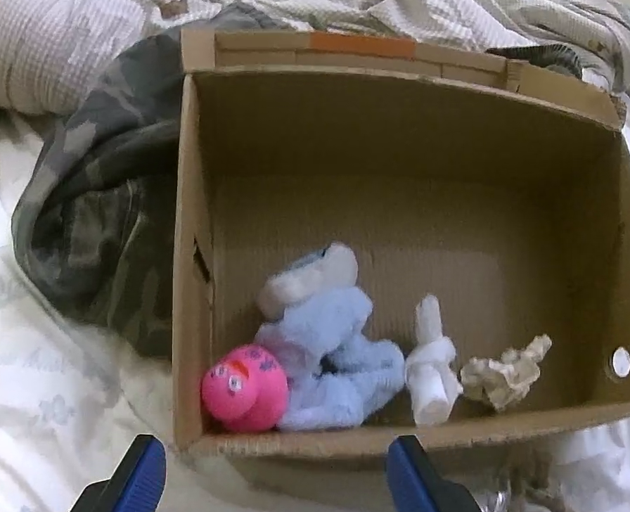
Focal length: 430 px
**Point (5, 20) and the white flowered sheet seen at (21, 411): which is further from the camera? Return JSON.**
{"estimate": "point (5, 20)"}

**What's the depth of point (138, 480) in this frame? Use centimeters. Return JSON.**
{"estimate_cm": 8.6}

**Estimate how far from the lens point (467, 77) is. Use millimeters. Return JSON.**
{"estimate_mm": 389}

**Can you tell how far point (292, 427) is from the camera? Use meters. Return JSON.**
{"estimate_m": 0.215}

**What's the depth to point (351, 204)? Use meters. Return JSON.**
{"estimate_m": 0.303}

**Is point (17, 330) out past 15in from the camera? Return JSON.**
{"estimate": false}

